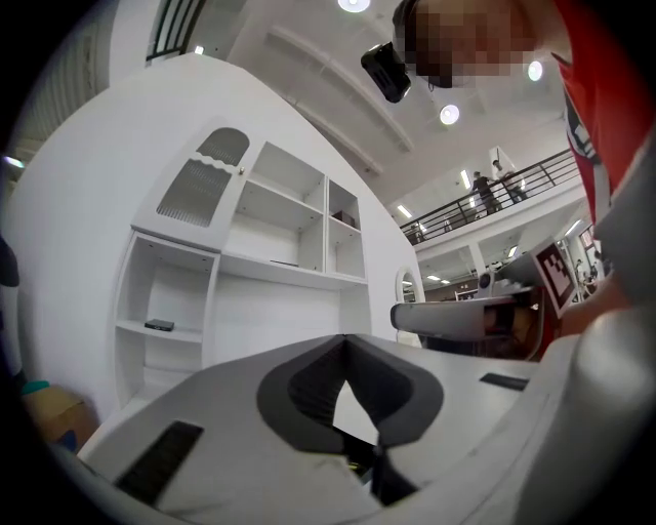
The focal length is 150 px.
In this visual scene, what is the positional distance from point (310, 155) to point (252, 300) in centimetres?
126.2

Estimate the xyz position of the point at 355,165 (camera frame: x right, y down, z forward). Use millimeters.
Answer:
(782, -3220, 4624)

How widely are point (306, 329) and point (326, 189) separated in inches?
29.53

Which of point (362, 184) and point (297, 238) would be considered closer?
point (297, 238)

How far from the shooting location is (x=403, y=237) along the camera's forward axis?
204.3 centimetres

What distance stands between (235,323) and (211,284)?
0.898 feet

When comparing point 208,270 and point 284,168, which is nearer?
point 208,270

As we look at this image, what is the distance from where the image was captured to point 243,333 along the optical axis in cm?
56.4

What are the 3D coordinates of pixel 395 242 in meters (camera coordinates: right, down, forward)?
(0.770, -0.241, 1.790)

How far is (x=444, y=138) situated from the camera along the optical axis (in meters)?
3.32

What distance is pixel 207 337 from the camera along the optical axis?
1.058 feet

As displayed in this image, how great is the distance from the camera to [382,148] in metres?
4.14

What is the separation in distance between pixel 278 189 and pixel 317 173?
0.26 m

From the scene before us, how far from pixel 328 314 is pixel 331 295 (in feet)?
0.36

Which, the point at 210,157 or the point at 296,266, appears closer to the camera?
the point at 210,157

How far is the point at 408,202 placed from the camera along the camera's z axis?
4793mm

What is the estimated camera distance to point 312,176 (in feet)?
2.75

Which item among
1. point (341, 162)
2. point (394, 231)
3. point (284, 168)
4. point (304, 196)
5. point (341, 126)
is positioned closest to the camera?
point (284, 168)

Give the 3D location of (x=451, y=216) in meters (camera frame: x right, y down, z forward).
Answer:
(3.083, -1.173, 3.318)

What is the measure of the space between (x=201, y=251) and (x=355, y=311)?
72.6 cm

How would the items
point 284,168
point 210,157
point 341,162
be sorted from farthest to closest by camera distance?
1. point 341,162
2. point 284,168
3. point 210,157

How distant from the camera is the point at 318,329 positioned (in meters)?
0.78

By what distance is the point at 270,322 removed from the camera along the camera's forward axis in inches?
25.51
